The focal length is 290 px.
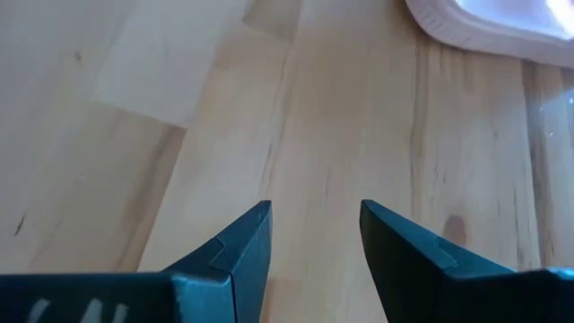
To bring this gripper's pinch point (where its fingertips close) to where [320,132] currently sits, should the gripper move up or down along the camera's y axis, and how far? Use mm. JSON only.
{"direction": "up", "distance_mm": 34}

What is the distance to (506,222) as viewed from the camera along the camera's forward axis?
0.179 metres

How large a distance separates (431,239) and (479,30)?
0.652ft

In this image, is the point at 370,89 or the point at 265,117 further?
the point at 370,89

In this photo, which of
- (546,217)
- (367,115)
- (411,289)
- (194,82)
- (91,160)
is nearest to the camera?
(411,289)

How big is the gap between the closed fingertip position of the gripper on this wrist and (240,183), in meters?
0.044

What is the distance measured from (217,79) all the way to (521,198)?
0.204 m

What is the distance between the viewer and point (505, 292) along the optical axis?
1.68 inches

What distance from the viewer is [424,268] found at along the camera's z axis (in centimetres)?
6.3

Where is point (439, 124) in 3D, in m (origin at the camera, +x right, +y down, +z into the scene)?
(0.094, -0.024, 0.184)

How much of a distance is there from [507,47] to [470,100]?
0.061 m

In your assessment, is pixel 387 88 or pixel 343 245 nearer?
pixel 343 245

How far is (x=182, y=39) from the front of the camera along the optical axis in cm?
14.6

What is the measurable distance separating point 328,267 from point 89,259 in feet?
0.328

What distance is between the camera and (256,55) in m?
0.157

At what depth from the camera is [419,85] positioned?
0.188 metres

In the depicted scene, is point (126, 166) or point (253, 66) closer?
point (126, 166)

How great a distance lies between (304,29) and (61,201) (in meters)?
0.148

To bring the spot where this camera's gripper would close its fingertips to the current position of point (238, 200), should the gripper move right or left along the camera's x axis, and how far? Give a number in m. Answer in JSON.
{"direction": "left", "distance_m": 0.035}

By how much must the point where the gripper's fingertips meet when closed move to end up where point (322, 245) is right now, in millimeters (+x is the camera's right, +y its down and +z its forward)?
(5, 22, 31)

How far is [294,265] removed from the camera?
133mm

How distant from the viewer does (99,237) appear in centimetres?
11.3

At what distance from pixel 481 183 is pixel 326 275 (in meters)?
0.120

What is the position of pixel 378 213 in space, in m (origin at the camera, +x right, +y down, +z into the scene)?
(0.027, 0.016, 0.089)

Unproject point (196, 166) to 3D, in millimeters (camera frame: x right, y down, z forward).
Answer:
(-43, 2, 131)

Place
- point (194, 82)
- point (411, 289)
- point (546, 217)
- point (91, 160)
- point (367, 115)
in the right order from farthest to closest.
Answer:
point (546, 217)
point (367, 115)
point (194, 82)
point (91, 160)
point (411, 289)

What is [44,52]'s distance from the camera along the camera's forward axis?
0.408 feet
